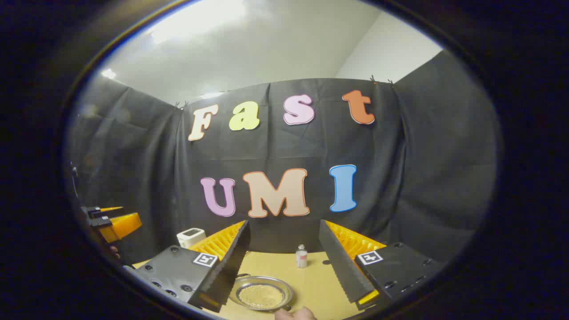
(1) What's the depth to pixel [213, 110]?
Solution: approximately 95 centimetres
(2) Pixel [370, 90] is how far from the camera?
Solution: approximately 82 centimetres
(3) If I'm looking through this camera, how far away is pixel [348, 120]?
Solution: approximately 81 centimetres
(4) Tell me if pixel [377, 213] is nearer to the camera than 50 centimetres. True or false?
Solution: false
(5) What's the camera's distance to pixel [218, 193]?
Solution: approximately 83 centimetres
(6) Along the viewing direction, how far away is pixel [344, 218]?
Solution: approximately 73 centimetres
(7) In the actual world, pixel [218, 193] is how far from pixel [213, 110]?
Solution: approximately 71 centimetres
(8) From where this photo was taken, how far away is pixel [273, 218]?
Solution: approximately 78 centimetres
